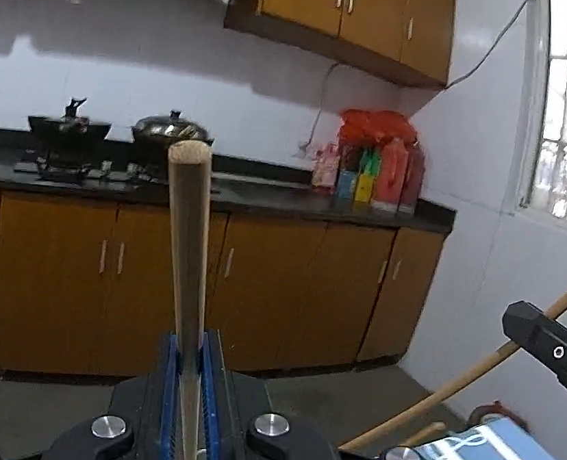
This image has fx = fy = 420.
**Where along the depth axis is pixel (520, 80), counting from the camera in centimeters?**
About 169 cm.

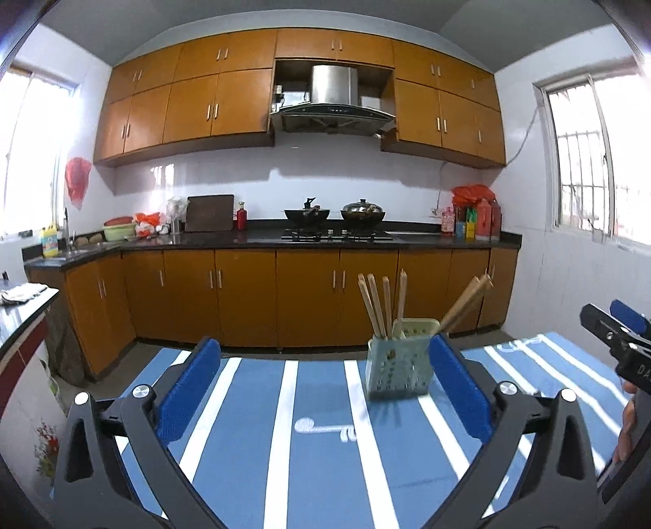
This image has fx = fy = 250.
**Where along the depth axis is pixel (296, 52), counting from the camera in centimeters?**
About 137 cm.

